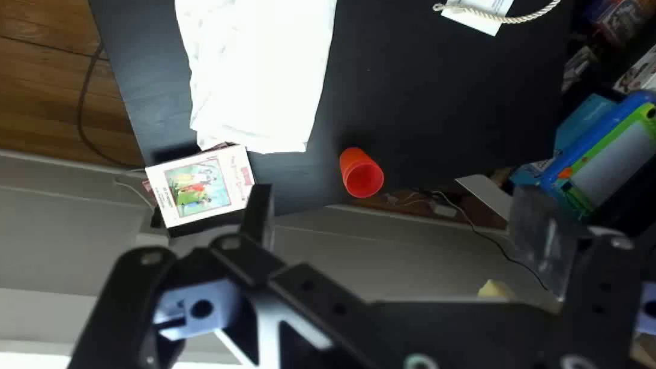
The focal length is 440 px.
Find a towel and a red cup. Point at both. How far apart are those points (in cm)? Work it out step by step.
Towel: at (254, 2), depth ≈ 76.4 cm
Red cup: at (361, 170), depth ≈ 93.1 cm
Difference across the image ≈ 36.2 cm
Depth difference = 93.1 − 76.4 = 16.7 cm
Distance = √(difference across the image² + depth difference²) = √(36.2² + 16.7²) = 39.9 cm
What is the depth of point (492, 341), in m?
0.085
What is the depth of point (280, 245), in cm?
125.9
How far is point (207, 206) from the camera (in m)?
0.926
